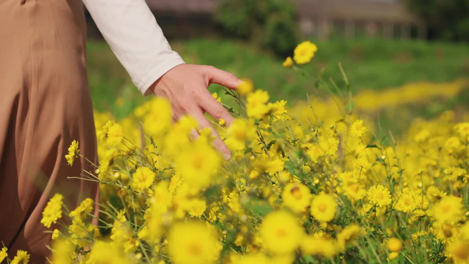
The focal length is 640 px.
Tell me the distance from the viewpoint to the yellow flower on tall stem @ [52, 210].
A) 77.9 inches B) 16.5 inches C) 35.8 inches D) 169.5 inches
C)
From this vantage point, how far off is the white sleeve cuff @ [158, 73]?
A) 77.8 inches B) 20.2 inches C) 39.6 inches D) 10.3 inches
C)
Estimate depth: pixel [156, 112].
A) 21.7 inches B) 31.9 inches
B)
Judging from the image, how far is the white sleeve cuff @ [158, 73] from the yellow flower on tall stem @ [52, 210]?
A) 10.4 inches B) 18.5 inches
A)
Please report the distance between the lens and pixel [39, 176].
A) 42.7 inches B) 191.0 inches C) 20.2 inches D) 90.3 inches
A)
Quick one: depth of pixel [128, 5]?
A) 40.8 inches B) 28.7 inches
A)
